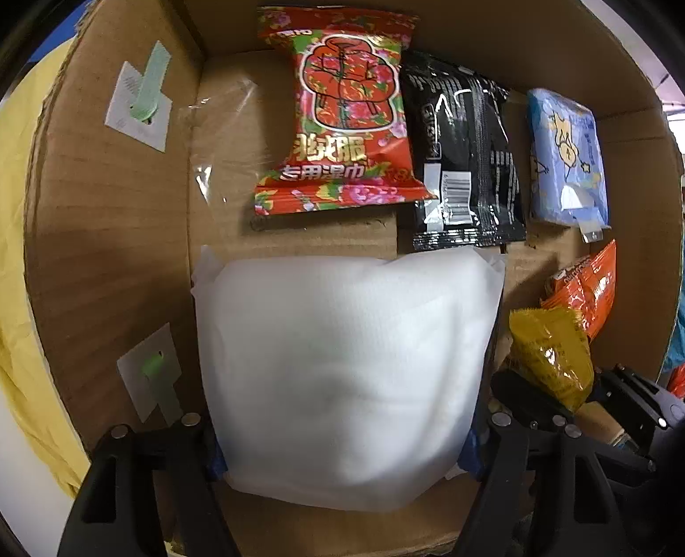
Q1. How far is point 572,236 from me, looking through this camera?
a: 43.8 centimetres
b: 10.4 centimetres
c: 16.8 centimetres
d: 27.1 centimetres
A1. c

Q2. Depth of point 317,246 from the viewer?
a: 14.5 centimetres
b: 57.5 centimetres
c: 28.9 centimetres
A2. a

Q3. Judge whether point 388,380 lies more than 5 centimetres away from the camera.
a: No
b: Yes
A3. b

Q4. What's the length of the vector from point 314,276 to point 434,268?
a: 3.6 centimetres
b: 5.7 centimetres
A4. a

